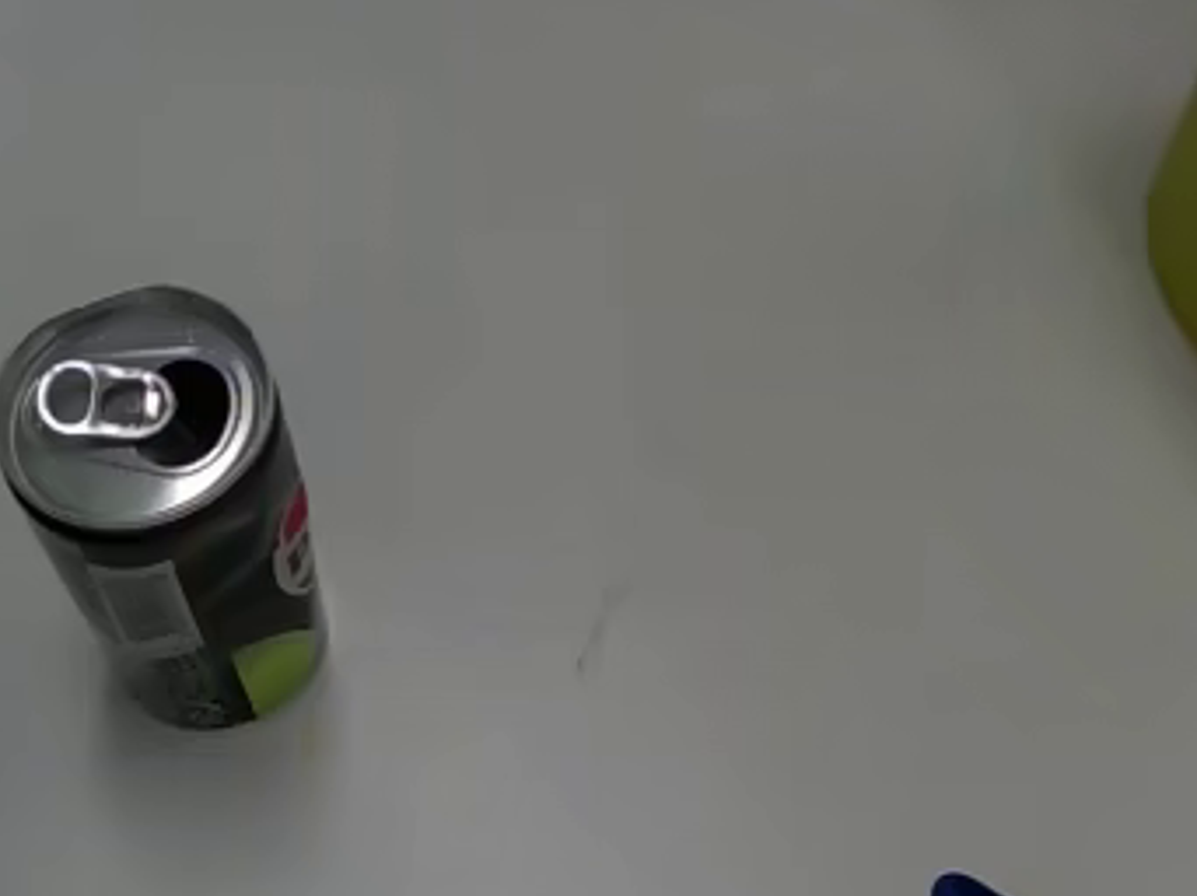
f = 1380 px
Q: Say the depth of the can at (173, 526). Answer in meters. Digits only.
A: 0.242
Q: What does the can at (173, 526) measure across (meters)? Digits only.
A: 0.049
